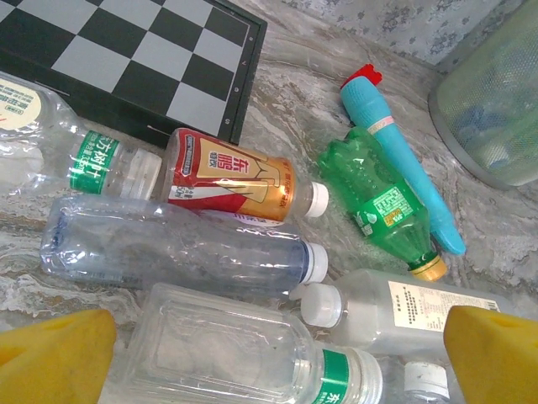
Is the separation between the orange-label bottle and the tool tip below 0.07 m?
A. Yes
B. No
B
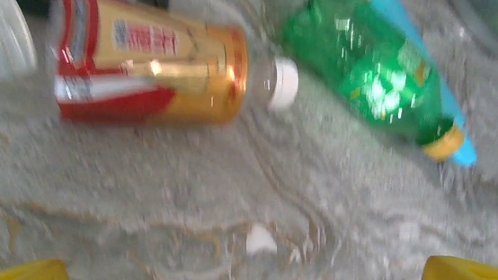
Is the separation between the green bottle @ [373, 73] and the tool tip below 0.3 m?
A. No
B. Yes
B
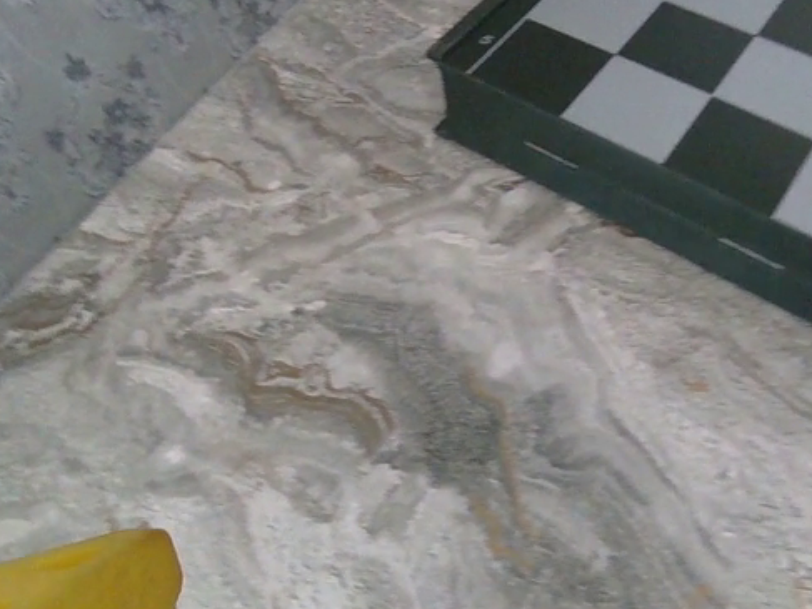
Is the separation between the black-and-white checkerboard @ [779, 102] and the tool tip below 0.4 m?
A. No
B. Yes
B
